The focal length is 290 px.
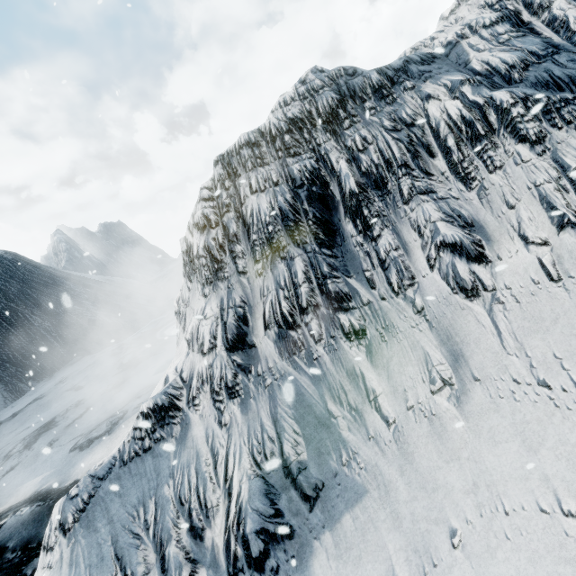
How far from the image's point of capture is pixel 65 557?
3.19m

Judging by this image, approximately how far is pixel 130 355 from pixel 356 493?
12970 millimetres

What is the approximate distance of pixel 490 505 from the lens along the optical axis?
8.17 feet

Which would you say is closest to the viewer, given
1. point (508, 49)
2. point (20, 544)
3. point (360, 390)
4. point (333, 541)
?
point (333, 541)

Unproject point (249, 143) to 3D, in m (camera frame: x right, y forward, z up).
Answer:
(-0.73, 5.51, 2.76)

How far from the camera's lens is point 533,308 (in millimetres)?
3275

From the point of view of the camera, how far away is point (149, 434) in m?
4.07

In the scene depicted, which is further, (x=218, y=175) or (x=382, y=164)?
(x=218, y=175)

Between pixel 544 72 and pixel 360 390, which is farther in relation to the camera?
pixel 544 72

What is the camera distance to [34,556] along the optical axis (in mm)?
4297

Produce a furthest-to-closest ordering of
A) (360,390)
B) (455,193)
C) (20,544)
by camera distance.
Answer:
(20,544) > (455,193) > (360,390)

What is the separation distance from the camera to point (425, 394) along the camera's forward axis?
3.31 metres

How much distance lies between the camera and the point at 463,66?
541 cm

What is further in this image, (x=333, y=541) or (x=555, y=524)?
(x=333, y=541)

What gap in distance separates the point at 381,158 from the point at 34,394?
19808mm

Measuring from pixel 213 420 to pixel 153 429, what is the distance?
92 centimetres

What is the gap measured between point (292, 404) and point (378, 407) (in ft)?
3.54

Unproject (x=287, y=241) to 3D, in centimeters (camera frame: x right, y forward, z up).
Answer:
(-1, 468, 75)

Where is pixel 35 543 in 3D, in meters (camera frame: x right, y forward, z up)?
(-3.94, 4.50, -3.98)

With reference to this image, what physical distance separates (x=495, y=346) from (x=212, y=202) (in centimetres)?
505

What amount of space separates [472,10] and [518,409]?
321 inches

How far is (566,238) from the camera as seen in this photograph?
332 centimetres

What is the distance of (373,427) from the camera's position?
336cm
